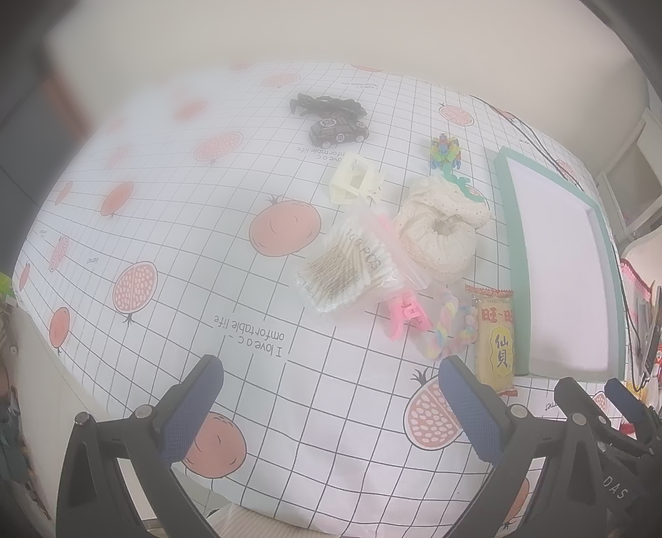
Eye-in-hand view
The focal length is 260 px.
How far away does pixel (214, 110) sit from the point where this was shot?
~33.3cm.
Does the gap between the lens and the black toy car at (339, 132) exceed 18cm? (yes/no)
Yes.
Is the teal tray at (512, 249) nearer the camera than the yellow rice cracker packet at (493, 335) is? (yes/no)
No.
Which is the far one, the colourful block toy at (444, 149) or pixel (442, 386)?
The colourful block toy at (444, 149).
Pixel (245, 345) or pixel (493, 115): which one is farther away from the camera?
Pixel (493, 115).
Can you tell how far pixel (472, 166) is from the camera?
~27.4cm.
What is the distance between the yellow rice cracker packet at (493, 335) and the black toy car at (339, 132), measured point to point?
~26.8cm.
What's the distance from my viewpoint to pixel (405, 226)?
~21.9cm.
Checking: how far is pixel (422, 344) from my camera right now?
~19.7cm.
